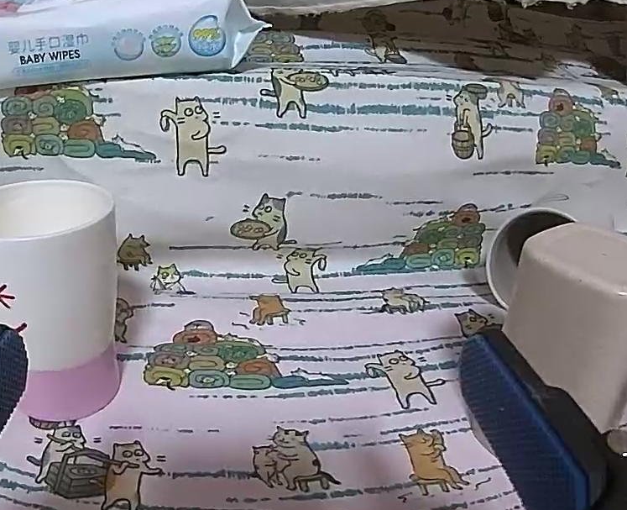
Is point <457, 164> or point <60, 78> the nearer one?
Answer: Point <60, 78>.
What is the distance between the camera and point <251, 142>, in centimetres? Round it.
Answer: About 33 centimetres.
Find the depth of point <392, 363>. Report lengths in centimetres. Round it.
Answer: About 30 centimetres.
